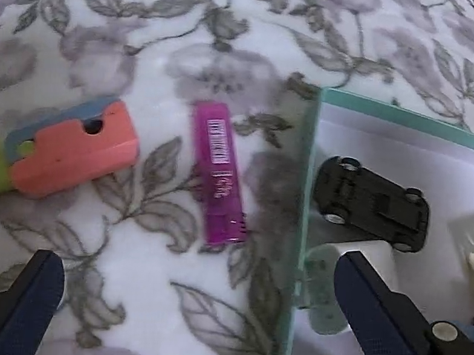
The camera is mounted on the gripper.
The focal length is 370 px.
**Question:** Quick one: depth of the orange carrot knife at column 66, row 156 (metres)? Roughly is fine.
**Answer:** About 0.18 m.

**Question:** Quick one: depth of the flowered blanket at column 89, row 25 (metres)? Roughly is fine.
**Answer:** About 0.24 m.

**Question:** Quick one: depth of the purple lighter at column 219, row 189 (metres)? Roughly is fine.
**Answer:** About 0.19 m.

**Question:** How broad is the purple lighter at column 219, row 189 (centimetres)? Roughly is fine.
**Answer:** About 2 cm.

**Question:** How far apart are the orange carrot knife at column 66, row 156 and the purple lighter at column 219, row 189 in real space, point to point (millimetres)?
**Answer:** About 80 mm.

